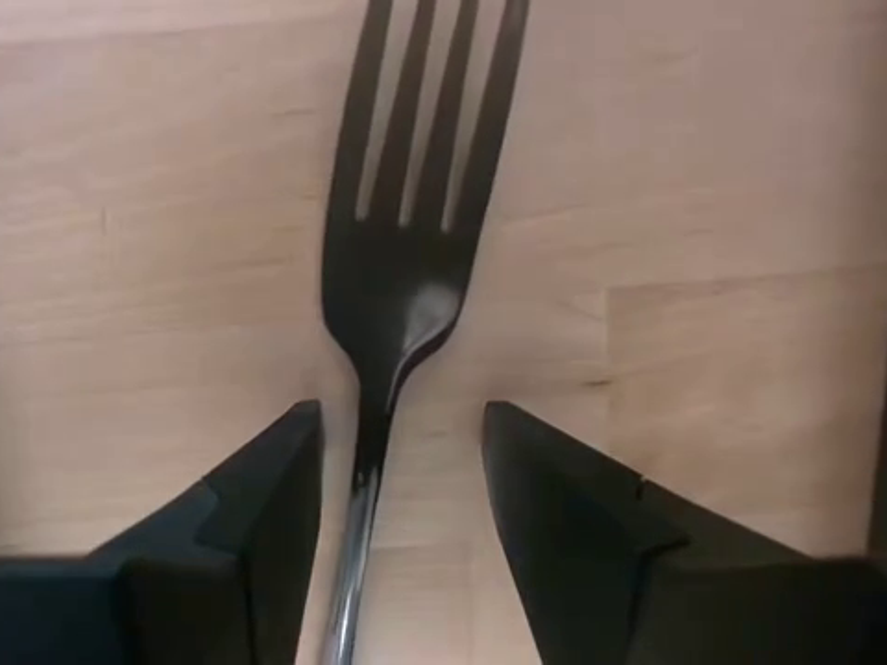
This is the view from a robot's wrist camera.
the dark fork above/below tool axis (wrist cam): Up 1.2 in
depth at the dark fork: 4.0 in
